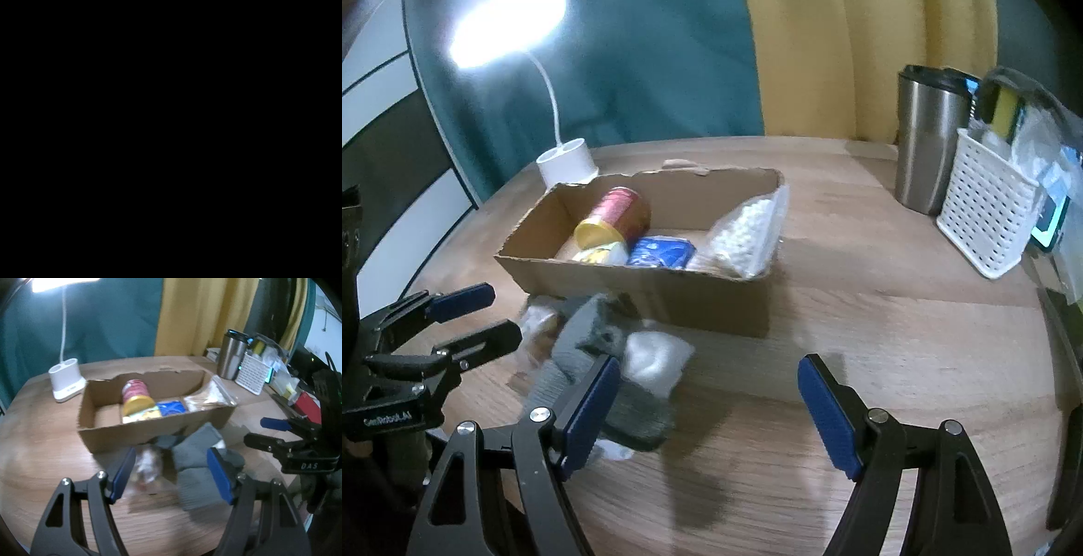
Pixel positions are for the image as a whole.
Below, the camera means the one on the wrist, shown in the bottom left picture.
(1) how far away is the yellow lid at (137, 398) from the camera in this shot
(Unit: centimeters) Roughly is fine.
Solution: 20 cm.
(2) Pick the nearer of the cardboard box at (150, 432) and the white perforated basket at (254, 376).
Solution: The cardboard box.
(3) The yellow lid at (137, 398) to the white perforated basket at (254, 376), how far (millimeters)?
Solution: 368 mm.
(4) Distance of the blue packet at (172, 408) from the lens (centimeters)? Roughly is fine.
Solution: 24 cm.
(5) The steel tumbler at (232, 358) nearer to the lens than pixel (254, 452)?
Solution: No.
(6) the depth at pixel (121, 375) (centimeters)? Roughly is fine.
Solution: 22 cm.
